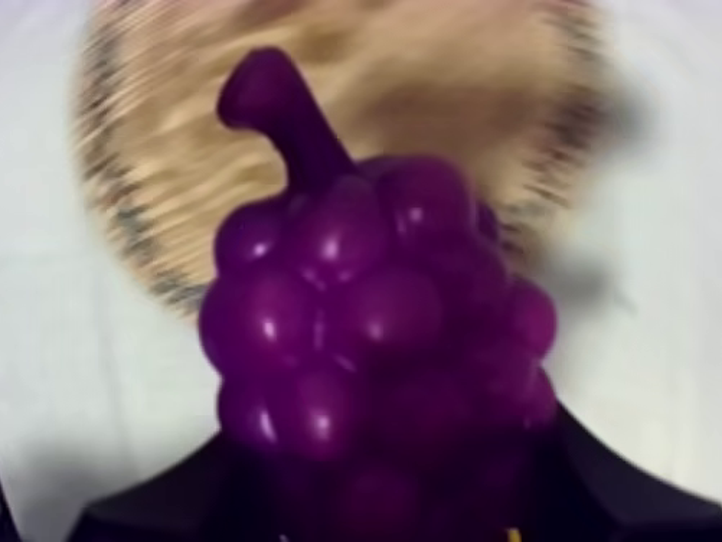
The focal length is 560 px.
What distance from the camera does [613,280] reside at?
0.928 feet

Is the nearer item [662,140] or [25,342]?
[662,140]

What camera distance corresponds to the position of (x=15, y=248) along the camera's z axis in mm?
312

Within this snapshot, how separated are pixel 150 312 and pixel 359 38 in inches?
7.52

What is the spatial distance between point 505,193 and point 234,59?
0.17m

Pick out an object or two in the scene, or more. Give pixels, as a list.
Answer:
- grapes (369, 332)

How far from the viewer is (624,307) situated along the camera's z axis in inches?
11.15

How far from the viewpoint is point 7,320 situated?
316 mm

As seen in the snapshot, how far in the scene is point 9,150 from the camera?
1.008 feet

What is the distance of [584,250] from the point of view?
283mm

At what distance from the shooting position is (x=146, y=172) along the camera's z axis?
0.30m

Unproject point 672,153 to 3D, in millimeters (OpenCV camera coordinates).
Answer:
(173, -67, 274)

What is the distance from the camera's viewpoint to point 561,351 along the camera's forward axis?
0.29m

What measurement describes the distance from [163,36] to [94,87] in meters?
0.05

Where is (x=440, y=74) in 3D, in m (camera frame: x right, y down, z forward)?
(0.040, -0.103, 0.279)

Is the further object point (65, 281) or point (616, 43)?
point (65, 281)

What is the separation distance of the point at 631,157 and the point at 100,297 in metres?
0.31

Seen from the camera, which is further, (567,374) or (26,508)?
(26,508)
